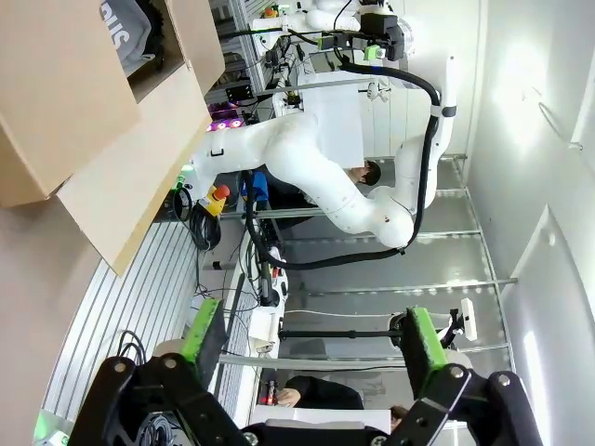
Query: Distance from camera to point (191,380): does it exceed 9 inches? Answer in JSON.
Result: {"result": false}
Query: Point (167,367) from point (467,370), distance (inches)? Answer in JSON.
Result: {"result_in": 3.7}
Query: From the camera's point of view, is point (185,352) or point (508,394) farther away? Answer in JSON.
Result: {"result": "point (185,352)"}
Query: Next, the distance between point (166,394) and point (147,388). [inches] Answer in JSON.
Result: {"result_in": 0.3}
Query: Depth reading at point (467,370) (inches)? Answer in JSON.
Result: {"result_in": 3.6}
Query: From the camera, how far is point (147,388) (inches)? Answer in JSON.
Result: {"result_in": 3.5}
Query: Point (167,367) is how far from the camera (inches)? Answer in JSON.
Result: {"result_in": 3.7}
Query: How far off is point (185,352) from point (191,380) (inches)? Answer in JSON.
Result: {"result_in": 0.6}
